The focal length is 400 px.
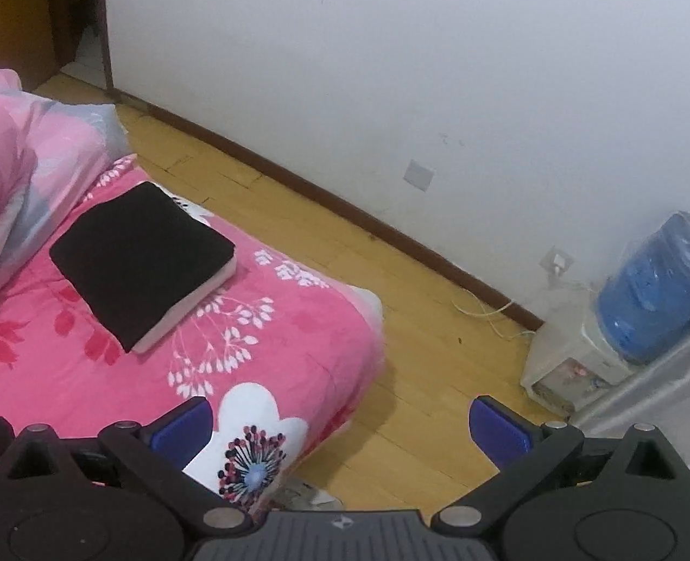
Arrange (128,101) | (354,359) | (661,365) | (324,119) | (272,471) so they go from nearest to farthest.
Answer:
(272,471), (354,359), (661,365), (324,119), (128,101)

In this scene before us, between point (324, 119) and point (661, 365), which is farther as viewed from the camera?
point (324, 119)

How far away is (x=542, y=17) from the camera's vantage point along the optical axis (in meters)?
0.707

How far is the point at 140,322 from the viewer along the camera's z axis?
1.694ft

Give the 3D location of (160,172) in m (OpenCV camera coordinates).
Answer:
(-0.732, -0.439, 1.468)

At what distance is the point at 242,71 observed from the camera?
1.281m

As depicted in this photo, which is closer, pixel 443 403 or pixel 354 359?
pixel 354 359

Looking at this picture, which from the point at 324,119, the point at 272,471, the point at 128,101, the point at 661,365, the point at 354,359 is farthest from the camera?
the point at 128,101

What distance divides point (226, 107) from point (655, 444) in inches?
64.24

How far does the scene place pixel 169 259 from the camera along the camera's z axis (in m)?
0.572

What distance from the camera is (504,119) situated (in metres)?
0.943

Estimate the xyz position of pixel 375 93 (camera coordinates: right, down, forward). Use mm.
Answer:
(90, -545, 1098)

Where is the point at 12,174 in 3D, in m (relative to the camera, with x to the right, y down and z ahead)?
(-0.579, -0.198, 0.518)

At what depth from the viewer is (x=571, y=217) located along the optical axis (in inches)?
39.52

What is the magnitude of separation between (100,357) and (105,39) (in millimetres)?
1826

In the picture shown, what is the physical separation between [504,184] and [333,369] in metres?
0.775

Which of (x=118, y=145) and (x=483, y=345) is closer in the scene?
(x=118, y=145)

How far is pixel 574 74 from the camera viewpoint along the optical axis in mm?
757

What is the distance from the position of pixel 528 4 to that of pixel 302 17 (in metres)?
0.648

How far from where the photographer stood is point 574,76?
0.759 meters

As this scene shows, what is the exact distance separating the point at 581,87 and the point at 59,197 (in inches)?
45.11

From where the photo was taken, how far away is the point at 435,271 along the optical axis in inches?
55.26

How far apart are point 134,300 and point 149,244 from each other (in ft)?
0.320
